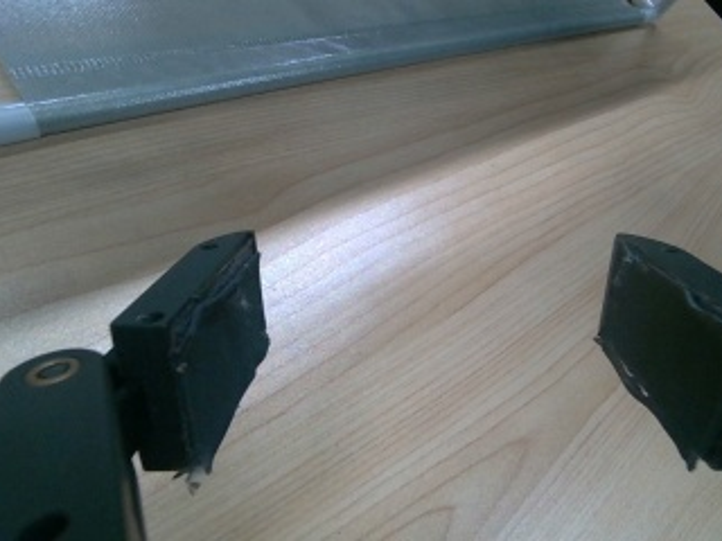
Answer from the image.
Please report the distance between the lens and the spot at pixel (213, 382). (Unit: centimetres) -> 8.5 centimetres.
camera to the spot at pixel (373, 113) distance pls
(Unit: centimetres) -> 22.6 centimetres.
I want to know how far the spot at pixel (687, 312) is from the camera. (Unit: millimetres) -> 74 millimetres.
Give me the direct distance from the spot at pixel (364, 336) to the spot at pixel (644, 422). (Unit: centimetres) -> 12.9 centimetres.
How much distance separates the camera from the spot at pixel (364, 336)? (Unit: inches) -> 6.8 inches.
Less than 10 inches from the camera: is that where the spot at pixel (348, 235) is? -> Yes.
